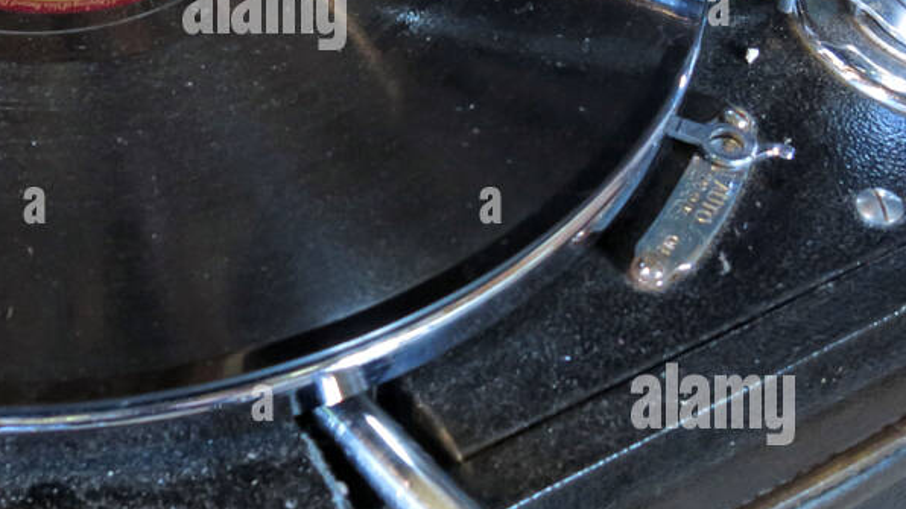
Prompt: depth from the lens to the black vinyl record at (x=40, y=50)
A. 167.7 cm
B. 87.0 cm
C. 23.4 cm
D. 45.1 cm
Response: D

